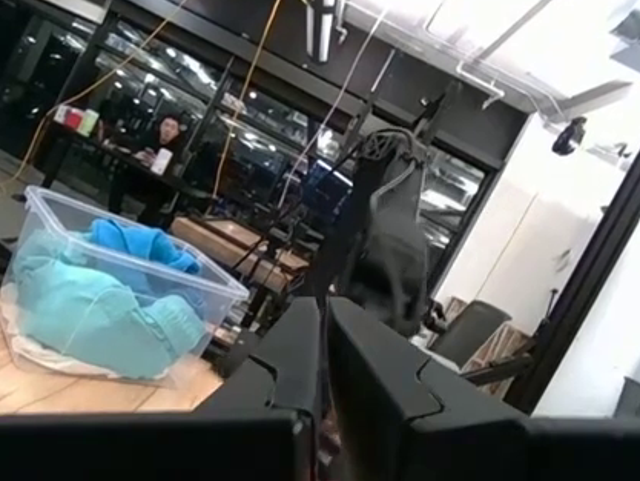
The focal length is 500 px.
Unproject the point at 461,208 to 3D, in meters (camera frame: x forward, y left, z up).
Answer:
(4.811, -1.325, 0.306)

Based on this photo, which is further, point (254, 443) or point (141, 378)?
point (141, 378)

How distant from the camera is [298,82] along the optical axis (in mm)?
4757

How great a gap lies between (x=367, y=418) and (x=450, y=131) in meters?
5.039

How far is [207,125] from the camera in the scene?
15.359ft

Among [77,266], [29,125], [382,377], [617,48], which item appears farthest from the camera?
[29,125]

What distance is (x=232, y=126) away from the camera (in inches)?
185.41

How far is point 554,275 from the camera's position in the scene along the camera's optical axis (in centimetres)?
465.1

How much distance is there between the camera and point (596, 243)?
0.777m

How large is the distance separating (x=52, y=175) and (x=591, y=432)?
515.8 cm

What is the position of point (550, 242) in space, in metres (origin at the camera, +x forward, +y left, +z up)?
(4.644, -2.070, -0.012)

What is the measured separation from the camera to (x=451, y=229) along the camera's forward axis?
15.800 feet

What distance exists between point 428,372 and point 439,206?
4896 mm

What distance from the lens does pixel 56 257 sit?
1.634 ft

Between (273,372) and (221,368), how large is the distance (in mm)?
720

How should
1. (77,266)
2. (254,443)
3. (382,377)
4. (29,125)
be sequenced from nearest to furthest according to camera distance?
(254,443), (382,377), (77,266), (29,125)

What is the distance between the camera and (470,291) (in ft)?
15.361

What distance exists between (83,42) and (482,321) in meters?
4.353

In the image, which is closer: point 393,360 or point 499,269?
point 393,360

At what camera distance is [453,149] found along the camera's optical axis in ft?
15.806

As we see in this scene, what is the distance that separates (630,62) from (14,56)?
508.0 centimetres

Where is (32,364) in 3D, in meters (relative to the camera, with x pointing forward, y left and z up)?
(0.497, 0.300, -0.130)
